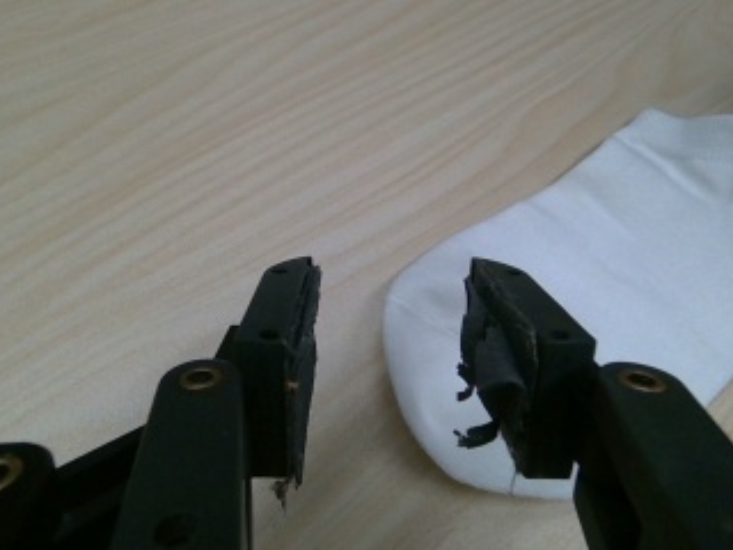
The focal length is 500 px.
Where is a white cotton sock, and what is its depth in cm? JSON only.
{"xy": [676, 239], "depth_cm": 17.1}
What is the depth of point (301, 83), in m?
0.199
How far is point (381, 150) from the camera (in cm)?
18.2
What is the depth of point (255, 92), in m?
0.193
